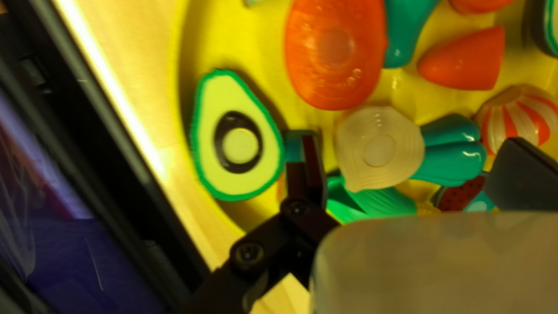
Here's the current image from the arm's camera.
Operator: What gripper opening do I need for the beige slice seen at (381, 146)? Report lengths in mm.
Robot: That'd be about 48mm.
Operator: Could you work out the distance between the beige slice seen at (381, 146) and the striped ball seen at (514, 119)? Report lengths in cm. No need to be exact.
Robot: Best guess: 9cm.
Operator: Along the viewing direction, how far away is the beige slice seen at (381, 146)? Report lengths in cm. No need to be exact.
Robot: Its depth is about 17cm.
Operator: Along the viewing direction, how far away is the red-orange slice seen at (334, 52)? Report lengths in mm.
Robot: Close to 140mm.
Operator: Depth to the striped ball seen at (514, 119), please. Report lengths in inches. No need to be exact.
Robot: 7in from the camera.
